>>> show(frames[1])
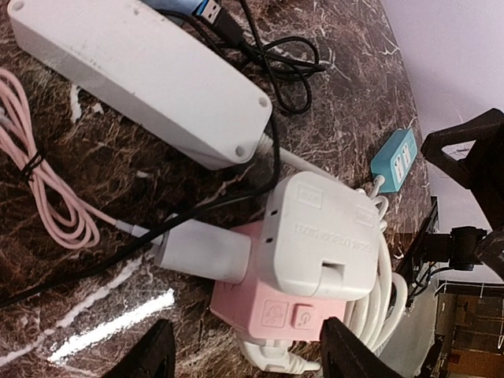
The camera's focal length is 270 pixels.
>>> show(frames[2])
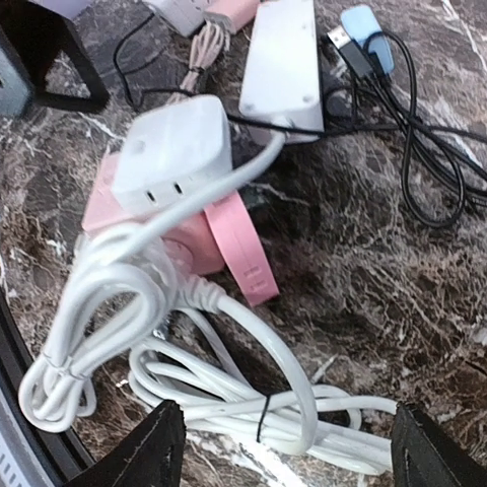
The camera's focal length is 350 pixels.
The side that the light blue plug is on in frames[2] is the right.
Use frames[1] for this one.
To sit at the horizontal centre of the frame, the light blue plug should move left.
